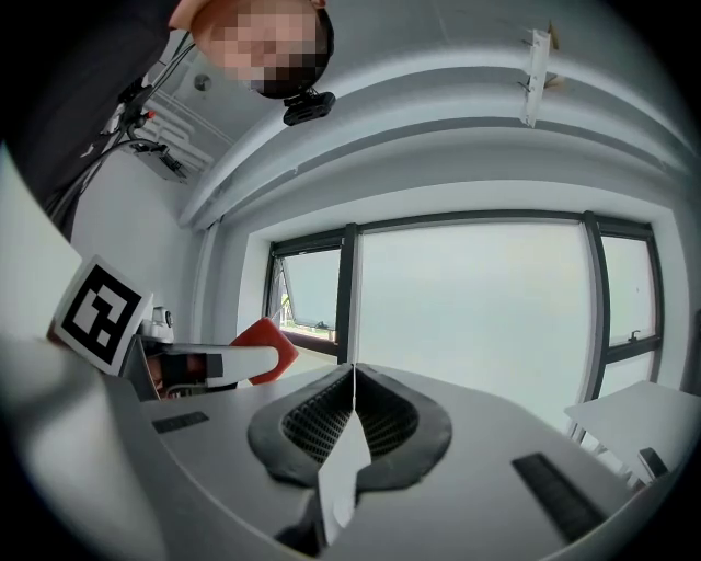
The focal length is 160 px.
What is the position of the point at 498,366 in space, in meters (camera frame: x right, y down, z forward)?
(0.805, 0.474, 0.677)

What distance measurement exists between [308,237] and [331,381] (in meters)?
1.370

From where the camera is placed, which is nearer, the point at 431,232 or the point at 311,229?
the point at 431,232

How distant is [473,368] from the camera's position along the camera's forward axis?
74.2 cm

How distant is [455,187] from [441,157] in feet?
0.589

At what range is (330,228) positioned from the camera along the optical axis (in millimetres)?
1203

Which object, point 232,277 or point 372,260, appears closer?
point 372,260

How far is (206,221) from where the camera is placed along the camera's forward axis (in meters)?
1.335

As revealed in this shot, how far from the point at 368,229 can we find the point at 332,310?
2.314 ft

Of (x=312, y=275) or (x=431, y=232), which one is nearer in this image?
(x=431, y=232)

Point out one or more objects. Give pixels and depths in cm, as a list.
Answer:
- meat (283,353): 15.8 cm

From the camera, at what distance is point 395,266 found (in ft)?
3.379

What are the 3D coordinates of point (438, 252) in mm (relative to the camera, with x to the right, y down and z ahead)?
(512, -169, 921)

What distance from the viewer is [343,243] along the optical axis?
1.142m

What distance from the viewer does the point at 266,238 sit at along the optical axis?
55.84 inches

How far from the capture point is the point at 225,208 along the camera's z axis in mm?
1142

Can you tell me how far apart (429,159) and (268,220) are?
1.172 metres

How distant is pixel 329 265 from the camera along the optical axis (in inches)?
52.57
